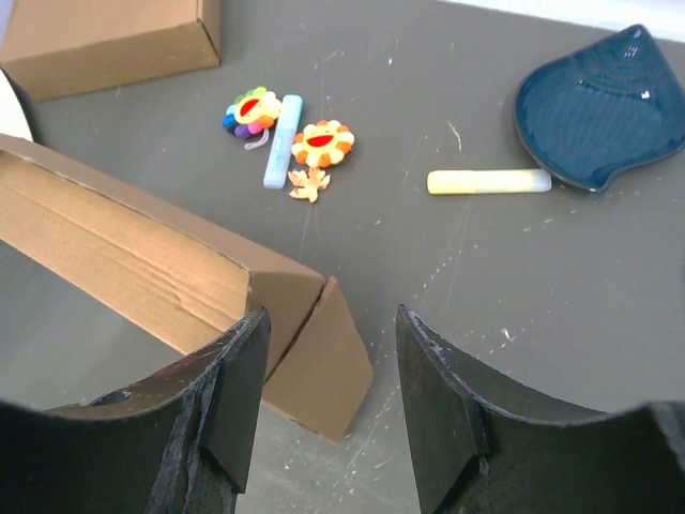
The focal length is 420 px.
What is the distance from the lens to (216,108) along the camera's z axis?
514mm

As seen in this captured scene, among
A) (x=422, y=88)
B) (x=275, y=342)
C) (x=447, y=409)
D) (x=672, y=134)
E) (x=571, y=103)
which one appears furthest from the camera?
(x=422, y=88)

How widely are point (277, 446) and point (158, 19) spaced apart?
49.6 cm

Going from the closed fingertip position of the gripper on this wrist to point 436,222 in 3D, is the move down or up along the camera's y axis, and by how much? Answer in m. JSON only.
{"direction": "up", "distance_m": 0.058}

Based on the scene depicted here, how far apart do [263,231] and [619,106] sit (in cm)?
38.5

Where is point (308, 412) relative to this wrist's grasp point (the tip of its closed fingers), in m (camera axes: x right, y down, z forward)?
(-0.018, 0.076, 0.116)

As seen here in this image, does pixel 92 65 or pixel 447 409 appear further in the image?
pixel 92 65

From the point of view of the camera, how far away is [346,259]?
1.360 ft

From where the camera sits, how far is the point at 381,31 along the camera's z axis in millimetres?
529

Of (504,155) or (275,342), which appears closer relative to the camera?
(275,342)

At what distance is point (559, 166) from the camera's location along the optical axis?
40.2 centimetres

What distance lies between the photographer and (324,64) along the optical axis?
51.9 cm

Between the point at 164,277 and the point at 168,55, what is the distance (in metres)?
0.42

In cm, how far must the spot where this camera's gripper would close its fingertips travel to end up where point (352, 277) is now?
25.8

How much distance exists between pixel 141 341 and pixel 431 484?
0.38 meters

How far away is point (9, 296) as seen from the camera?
44.9cm

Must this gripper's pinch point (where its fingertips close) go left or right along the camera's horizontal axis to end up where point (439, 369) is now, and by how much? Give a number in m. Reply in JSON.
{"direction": "right", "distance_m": 0.025}

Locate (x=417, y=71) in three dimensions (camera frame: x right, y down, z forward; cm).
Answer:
(9.0, -22.5, 49.6)

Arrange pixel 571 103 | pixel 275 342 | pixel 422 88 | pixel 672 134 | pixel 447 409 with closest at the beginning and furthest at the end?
pixel 447 409
pixel 275 342
pixel 672 134
pixel 571 103
pixel 422 88

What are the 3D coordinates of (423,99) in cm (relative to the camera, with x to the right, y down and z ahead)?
(9.3, -18.5, 47.9)

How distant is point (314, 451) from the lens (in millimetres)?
351

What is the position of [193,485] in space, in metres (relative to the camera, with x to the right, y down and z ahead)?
(-0.026, 0.039, 0.072)

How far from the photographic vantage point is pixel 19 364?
41.6cm

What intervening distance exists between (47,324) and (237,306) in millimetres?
348

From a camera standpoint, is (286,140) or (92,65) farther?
(92,65)

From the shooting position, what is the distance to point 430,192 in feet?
1.39

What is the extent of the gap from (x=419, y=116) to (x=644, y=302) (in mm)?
288
